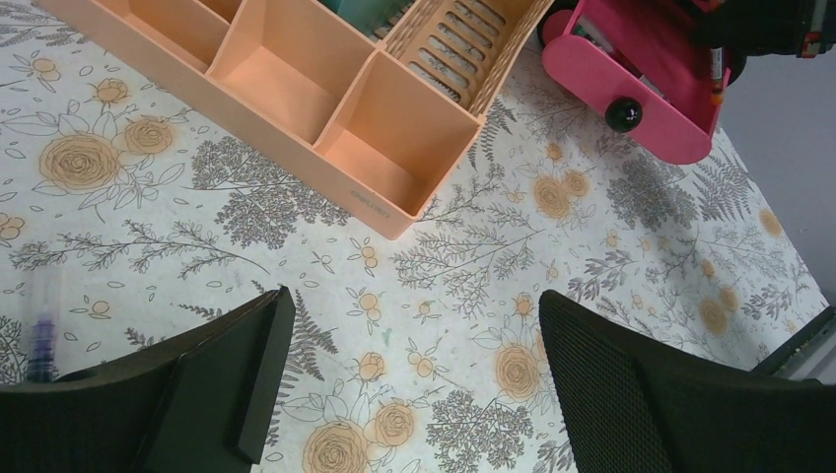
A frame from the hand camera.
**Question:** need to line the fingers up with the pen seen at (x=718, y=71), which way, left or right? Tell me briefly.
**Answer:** Right, that's it.

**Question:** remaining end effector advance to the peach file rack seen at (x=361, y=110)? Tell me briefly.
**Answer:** Approx. 19.4 cm.

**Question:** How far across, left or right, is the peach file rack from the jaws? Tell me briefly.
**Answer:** From here, 4.2 cm to the left.

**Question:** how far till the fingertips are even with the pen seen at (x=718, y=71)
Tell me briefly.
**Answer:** It's 30.2 cm.

